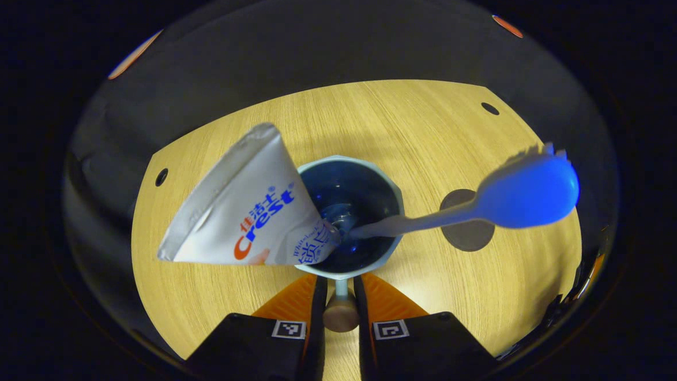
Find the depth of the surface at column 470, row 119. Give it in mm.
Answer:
I'd say 280 mm.
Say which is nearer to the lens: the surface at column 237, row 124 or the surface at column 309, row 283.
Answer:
Should be the surface at column 309, row 283.
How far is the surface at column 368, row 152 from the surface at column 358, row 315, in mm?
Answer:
I'd say 228 mm.
